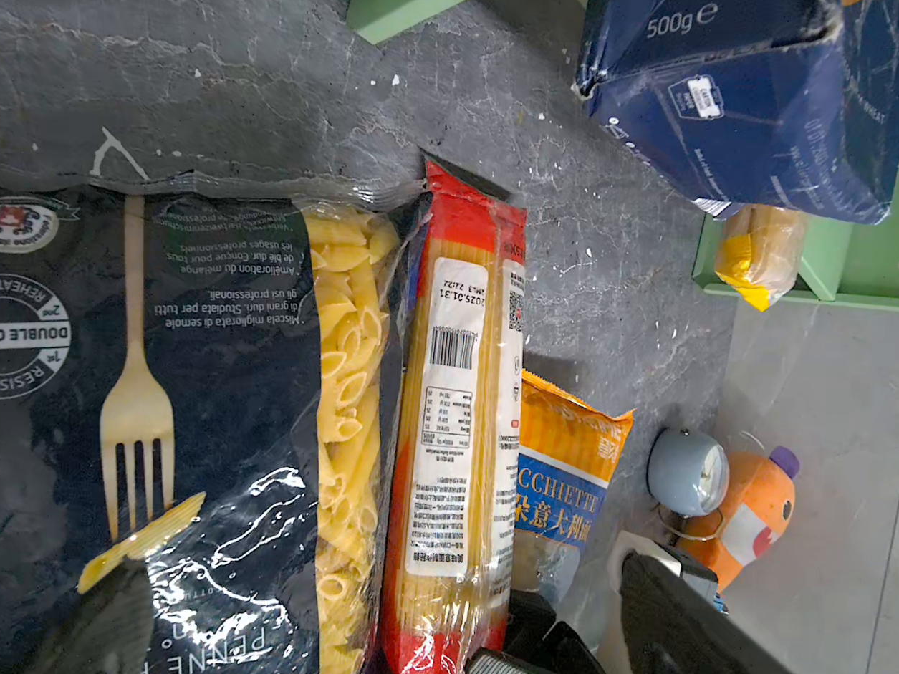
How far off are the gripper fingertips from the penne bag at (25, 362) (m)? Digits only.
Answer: 0.107
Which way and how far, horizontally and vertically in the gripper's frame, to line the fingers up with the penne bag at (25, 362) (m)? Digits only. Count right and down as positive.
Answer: -0.094, -0.021
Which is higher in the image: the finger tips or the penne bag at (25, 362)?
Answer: the penne bag at (25, 362)
